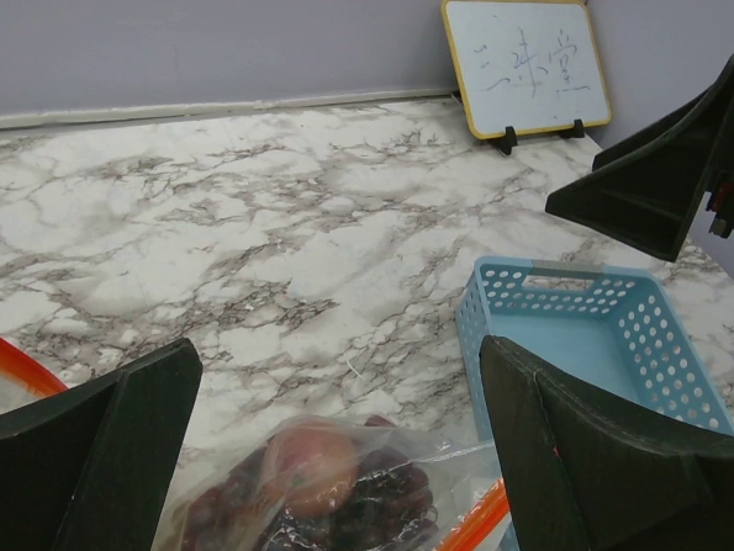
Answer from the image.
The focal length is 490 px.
Pixel (273, 467) lies at roughly 267 millimetres from the camera.
The depth of pixel (33, 224) is 482 millimetres.
A string stretched from pixel (33, 224) to pixel (304, 90) would measure 411 millimetres.
Of pixel (676, 201) and pixel (390, 37), the shallower in depth is pixel (676, 201).
The distance between the camera and pixel (607, 261) comes out to 636 millimetres.
